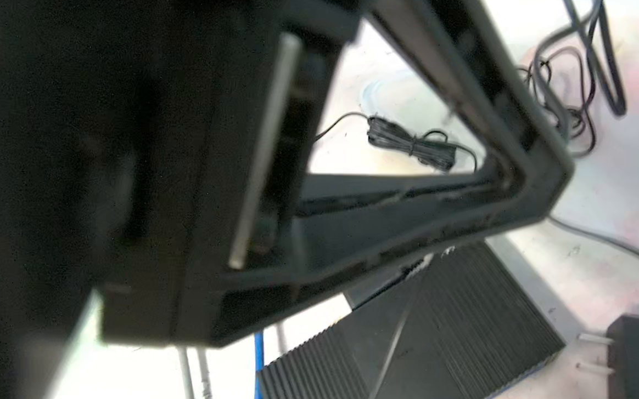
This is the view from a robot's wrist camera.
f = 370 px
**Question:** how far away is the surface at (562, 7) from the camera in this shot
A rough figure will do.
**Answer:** I'd estimate 29 cm.

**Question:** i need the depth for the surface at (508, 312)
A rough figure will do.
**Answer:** 17 cm or so.

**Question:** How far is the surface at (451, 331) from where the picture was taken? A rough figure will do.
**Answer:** 17 cm, roughly.

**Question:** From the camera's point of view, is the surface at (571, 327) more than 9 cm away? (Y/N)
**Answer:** Y.

